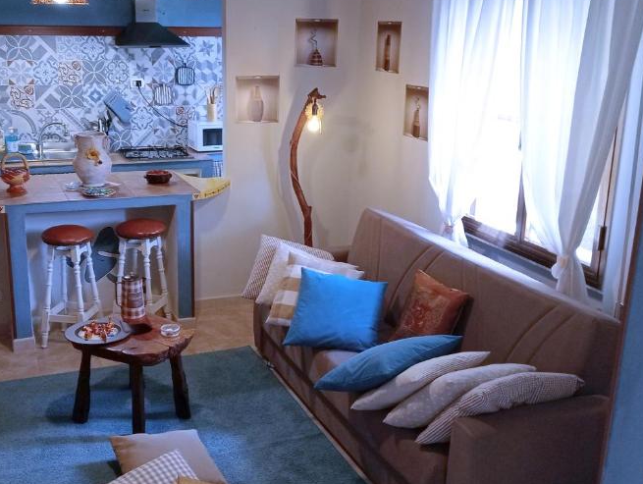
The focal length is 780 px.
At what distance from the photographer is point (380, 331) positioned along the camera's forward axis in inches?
166

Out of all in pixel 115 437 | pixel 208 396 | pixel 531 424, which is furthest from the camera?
pixel 208 396

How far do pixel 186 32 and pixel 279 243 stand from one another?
140 inches

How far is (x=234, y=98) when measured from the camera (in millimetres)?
5473

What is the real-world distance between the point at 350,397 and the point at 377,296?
0.67 meters

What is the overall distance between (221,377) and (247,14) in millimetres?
2483

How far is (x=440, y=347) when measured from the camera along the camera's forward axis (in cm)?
349

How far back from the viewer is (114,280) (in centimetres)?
533

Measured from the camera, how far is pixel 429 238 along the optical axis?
4333 mm

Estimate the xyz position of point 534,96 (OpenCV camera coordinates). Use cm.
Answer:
(99, -68, 374)

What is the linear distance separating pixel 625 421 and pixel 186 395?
2.31 metres

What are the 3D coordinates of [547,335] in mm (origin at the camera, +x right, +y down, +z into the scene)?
(935, 388, 3356)

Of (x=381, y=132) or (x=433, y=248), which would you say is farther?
(x=381, y=132)

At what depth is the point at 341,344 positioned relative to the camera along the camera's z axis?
156 inches

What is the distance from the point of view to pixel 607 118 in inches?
132

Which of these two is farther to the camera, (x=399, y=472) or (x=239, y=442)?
(x=239, y=442)

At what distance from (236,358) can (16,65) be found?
12.2ft

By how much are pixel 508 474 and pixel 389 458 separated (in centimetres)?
57

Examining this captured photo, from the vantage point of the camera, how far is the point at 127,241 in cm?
504

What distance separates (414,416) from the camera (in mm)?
3149

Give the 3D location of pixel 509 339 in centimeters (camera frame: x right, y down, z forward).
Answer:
(82, 43, 354)

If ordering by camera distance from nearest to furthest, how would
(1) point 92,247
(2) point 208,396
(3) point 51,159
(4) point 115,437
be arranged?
(4) point 115,437 → (2) point 208,396 → (1) point 92,247 → (3) point 51,159
